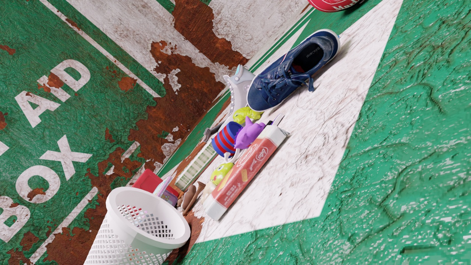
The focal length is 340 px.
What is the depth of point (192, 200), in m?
0.909
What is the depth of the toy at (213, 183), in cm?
78.6
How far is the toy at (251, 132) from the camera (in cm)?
85.2
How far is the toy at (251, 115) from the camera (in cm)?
103.9
